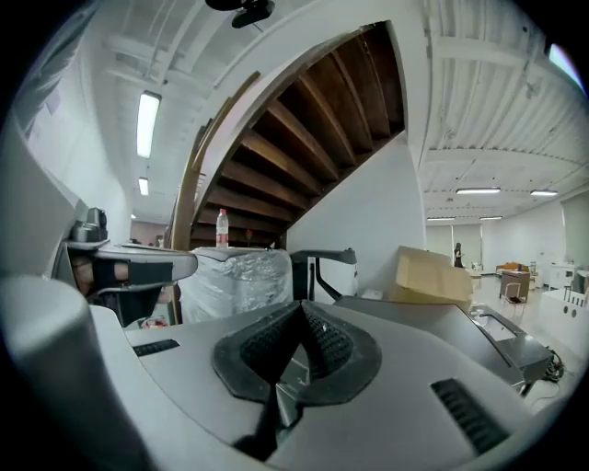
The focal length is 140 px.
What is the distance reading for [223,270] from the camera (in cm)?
51.6

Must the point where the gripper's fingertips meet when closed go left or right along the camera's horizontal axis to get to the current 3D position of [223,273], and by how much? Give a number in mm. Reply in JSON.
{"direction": "left", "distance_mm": 303}

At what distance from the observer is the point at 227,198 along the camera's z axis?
1147mm

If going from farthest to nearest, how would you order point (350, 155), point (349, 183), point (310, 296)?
1. point (349, 183)
2. point (350, 155)
3. point (310, 296)

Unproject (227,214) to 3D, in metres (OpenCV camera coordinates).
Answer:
(-0.755, -0.205, 1.368)

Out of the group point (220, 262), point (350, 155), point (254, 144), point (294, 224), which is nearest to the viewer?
point (220, 262)

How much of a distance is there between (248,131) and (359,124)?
987 millimetres

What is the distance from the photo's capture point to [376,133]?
1.24 m

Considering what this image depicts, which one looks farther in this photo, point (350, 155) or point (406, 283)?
point (350, 155)

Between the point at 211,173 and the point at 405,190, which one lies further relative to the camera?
the point at 405,190

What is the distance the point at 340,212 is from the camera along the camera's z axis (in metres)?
1.59

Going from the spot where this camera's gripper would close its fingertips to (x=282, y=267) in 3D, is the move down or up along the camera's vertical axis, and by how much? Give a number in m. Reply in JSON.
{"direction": "down", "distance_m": 0.126}

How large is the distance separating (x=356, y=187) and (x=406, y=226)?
2.271 feet

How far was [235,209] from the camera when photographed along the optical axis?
4.322ft

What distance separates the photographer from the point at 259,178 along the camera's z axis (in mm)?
1149

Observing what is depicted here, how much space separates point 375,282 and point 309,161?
55.61 inches

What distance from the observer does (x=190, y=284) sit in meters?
0.58

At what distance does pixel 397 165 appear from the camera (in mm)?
1257

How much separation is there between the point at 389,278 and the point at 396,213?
0.68 m

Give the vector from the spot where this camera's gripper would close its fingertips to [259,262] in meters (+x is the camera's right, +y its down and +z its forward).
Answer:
(-0.172, 0.074, 0.493)

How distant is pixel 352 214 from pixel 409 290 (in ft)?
3.33

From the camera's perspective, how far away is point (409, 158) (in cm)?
118.7

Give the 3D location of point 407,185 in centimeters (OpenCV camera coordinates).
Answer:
(114.2, -51.7, 121.1)

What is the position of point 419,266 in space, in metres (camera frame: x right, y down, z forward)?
(0.800, 0.215, 0.747)

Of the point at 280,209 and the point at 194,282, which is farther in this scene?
the point at 280,209

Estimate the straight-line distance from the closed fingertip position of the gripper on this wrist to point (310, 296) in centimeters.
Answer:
113.8

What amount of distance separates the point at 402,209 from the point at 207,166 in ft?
6.19
